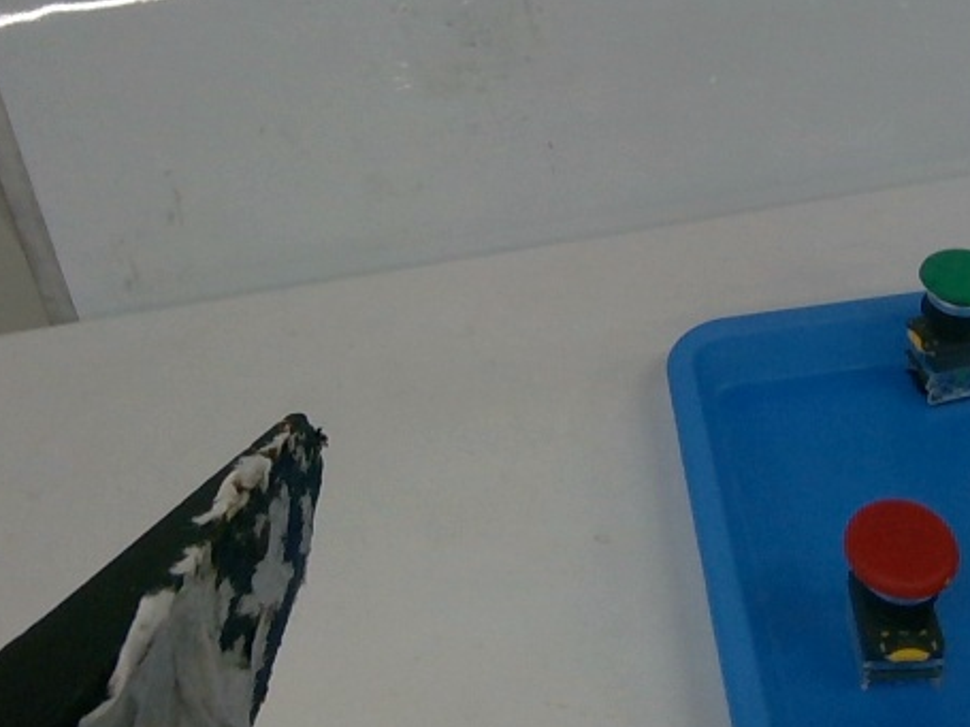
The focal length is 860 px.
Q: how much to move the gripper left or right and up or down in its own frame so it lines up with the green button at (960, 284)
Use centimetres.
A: Right: 15.5 centimetres, down: 15.0 centimetres
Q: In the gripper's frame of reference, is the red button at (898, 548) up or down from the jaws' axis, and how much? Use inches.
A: Down: 6.6 inches
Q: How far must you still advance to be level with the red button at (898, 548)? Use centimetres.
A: Around 12.3 centimetres
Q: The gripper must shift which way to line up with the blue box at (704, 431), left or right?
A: Right
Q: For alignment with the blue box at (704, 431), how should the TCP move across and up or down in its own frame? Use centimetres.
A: Right: 3.7 centimetres, down: 21.0 centimetres
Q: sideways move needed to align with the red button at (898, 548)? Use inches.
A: Right: 3.6 inches
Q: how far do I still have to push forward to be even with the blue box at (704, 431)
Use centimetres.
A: Around 22.5 centimetres
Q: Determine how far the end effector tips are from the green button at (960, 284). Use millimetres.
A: Around 336 millimetres
